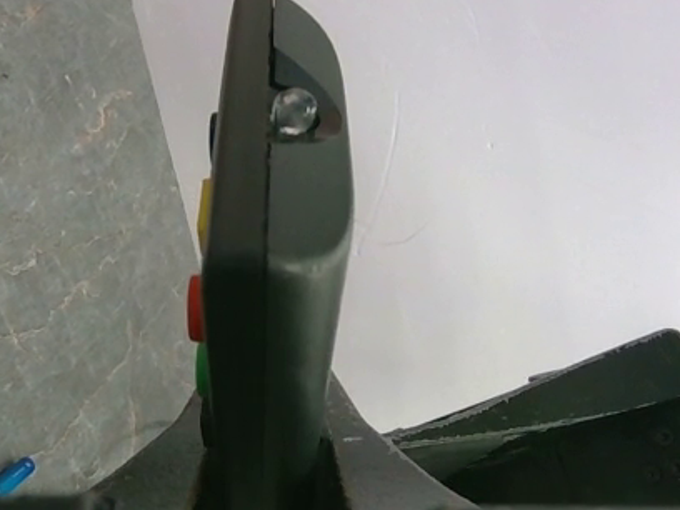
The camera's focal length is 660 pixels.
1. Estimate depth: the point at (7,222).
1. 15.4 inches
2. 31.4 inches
1
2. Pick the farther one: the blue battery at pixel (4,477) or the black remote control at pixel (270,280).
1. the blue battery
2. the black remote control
1
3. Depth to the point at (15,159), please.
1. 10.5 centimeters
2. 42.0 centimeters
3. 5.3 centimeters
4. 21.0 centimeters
2
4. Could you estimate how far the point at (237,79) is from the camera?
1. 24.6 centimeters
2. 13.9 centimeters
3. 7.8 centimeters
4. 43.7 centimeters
3
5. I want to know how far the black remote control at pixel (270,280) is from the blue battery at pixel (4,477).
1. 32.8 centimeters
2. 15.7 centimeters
1
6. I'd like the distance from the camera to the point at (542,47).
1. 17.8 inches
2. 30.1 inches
2
